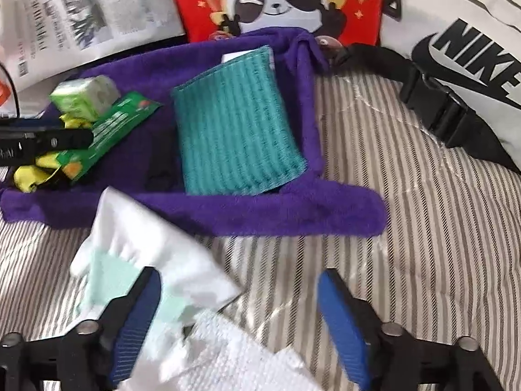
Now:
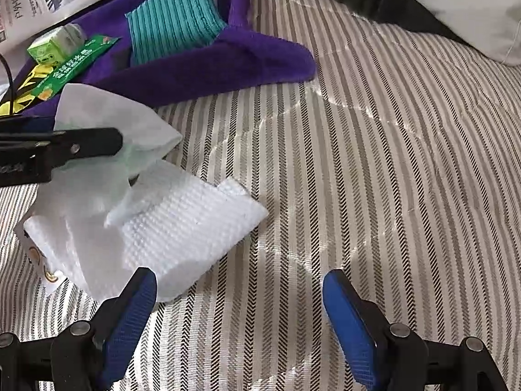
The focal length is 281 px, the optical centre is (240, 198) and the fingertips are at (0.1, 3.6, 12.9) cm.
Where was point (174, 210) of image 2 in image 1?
[232, 370]
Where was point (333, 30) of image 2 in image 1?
[403, 156]
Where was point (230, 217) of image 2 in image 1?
[287, 389]
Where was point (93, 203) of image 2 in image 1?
[146, 350]
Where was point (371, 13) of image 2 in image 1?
[443, 135]
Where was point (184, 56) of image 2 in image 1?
[251, 198]
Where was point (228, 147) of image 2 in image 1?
[292, 313]
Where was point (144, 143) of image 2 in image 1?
[199, 292]
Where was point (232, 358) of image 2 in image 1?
out of view
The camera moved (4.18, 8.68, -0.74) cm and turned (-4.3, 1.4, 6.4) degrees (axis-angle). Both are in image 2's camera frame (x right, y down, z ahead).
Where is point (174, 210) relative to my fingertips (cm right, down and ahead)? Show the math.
Same point in image 1: (232, 370)
Lens distortion: too large to triangulate
Depth by eye: about 16.3 cm
Right of the camera = (x - centre x) * depth / focal length = (174 - 240) * 16.3 / 281 = -3.8 cm
Down from the camera = (y - centre y) * depth / focal length = (210 - 198) * 16.3 / 281 = 0.7 cm
From the fingertips = (right, down, depth) - fingertips = (-3.8, 0.7, 16.3) - (0.1, 3.6, 12.9) = (-3.9, -2.9, 3.4) cm
Would the fingertips close on that exact spot? no
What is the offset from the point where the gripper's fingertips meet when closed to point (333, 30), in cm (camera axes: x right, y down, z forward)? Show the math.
Same point in image 1: (403, 156)
Lens distortion: too large to triangulate
Depth by eye: about 21.2 cm
Right of the camera: about 8.5 cm
Down from the camera: about -15.2 cm
From the fingertips = (right, down, depth) - fingertips = (8.5, -15.2, 21.2) - (0.1, 3.6, 12.9) = (8.4, -18.8, 8.3) cm
Would the fingertips close on that exact spot? no
